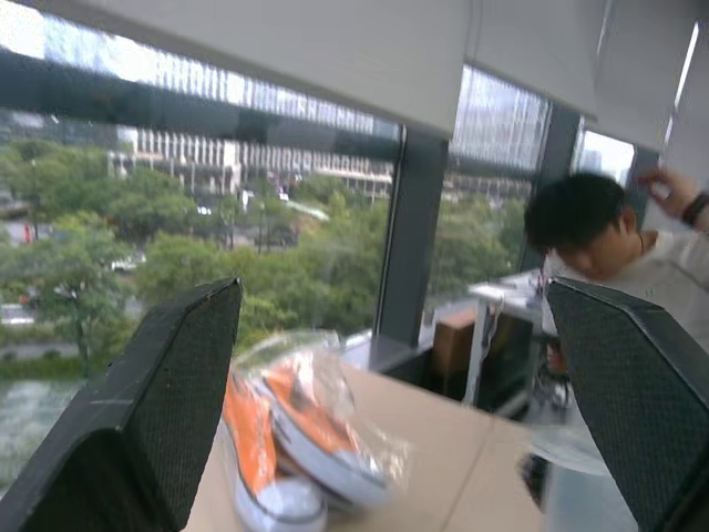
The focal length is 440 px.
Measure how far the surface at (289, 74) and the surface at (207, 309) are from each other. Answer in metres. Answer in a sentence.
My estimate is 0.972 m.

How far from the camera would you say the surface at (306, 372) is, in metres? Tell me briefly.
Roughly 0.534 m from the viewpoint.

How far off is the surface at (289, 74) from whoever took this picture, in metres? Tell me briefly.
Looks like 0.943 m.

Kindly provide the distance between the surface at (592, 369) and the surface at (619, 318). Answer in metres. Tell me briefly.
Roughly 0.014 m.

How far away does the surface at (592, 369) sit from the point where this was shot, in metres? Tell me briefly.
0.085 m from the camera.

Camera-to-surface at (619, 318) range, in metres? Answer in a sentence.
The surface at (619, 318) sits about 0.076 m away.

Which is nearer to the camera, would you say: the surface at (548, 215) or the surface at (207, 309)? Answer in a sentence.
The surface at (207, 309) is nearer.

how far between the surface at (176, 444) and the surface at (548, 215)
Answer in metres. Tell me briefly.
0.879 m or so.

